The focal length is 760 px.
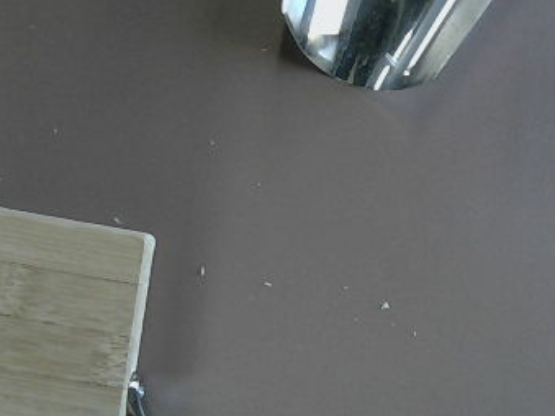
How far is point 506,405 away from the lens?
327 millimetres

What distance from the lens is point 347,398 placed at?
1.082ft

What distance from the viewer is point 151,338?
332 millimetres

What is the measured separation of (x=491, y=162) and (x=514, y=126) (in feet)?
0.059

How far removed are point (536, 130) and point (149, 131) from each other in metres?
0.165

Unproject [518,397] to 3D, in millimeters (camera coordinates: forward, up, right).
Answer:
(327, -83, 106)

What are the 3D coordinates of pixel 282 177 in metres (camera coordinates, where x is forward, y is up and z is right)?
(0.327, 0.013, 0.002)

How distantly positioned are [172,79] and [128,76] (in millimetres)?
19

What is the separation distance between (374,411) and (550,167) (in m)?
0.131

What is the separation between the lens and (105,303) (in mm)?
317

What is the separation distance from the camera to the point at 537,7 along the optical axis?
0.320 m

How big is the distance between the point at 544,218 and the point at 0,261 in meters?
0.231

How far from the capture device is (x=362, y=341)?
12.94 inches

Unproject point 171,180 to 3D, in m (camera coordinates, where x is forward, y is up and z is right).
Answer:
(0.329, 0.012, -0.046)

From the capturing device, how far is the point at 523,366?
32.6cm

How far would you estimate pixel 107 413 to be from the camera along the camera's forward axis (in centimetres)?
31.8

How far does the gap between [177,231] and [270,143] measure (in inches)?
2.19

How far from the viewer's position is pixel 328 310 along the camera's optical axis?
0.329 metres
